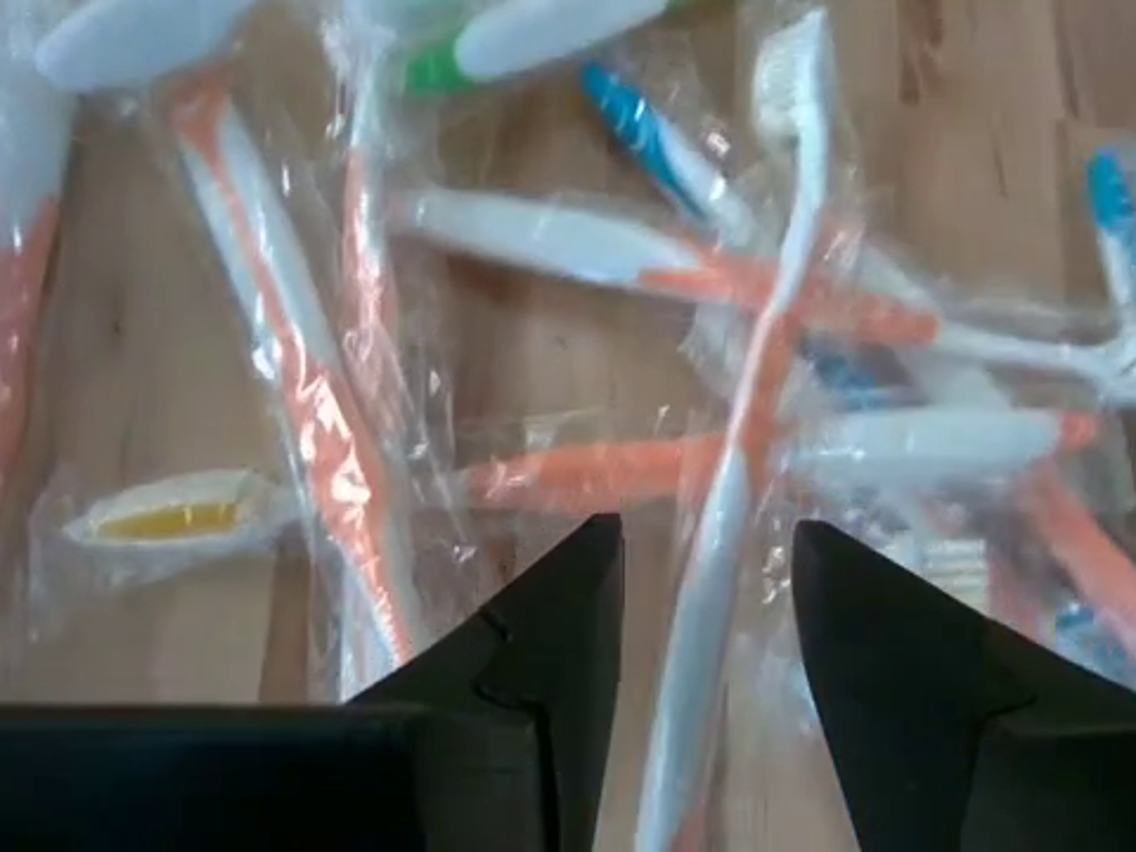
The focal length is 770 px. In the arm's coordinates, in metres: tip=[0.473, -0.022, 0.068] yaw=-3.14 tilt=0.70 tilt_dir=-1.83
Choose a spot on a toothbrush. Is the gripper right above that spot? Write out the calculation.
Toothbrush: pixel (20, 110)
Going straight down, the gripper lands at: (664, 590)
Error right in the image: about -0.120 m
Error up in the image: about 0.082 m
Image right, in the arm's axes = (cos(yaw), sin(yaw)) = (cos(-3.14), sin(-3.14)) = (-1.000, -0.002)
Image up, in the arm's axes = (-sin(yaw), cos(yaw)) = (0.002, -1.000)
Move = error right * image right + error up * image up = -0.120 * (-1.000, -0.002) + 0.082 * (0.002, -1.000) = (0.120, -0.082) m
Target = tip + move = (0.473, -0.022) + (0.120, -0.082) = (0.593, -0.104) m
Distance to move = sqrt(0.120^2 + (-0.082)^2) = 0.145 m
Lined up (within 0.02 m)? 0.145 >= 0.02, so no
